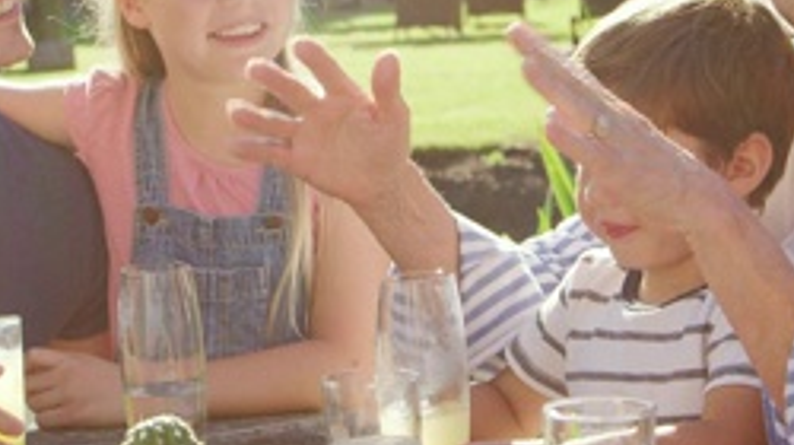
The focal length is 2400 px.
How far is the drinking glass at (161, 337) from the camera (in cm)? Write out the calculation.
Edge pixels: (186, 265), (195, 433)
True size ≈ 19.4 cm
Apparent size = √((195 - 186)² + (433 - 265)²) = 168 px
Distance = focal length × true size / apparent size = 2400 × 19.4 / 168 = 277.1 cm
